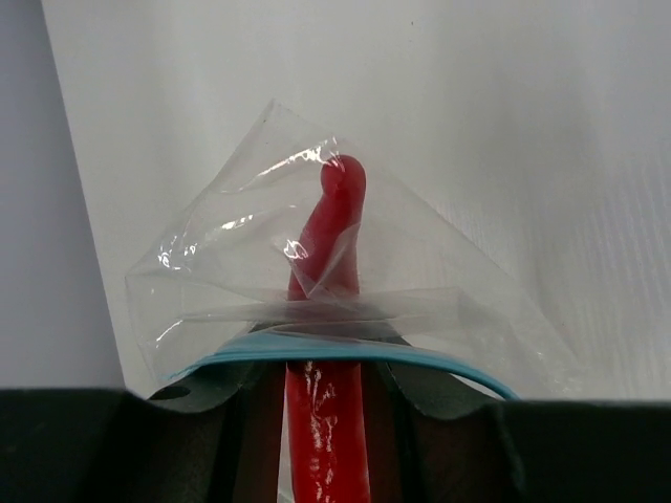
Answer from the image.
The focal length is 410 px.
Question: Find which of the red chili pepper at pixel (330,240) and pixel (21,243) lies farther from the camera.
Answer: pixel (21,243)

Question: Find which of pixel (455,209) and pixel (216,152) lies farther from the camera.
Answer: pixel (216,152)

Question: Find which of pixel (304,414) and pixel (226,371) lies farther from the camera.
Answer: pixel (304,414)

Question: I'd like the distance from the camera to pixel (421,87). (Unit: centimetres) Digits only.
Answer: 23.5

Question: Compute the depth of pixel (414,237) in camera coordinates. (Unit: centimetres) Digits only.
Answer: 25.2

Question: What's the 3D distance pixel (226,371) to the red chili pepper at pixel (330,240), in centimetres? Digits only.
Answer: 5.9

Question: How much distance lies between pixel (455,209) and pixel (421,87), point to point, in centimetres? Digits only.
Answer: 7.3

